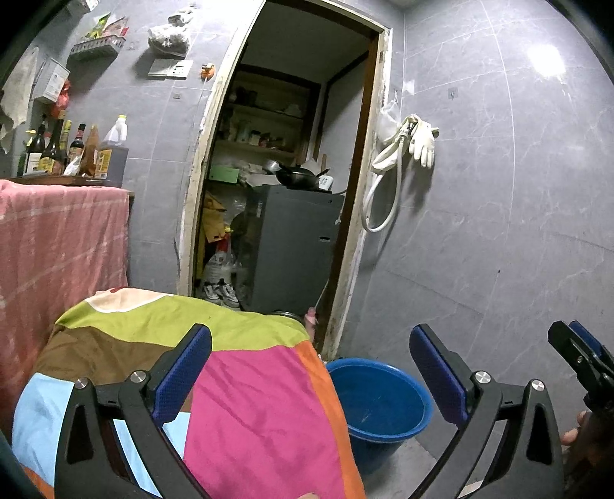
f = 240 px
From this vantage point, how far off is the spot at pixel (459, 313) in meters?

around 0.64 metres

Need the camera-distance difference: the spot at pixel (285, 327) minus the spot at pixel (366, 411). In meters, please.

around -0.10 metres

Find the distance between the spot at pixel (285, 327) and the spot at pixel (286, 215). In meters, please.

around 0.90 metres

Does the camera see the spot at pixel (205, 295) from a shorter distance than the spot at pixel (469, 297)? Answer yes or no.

no

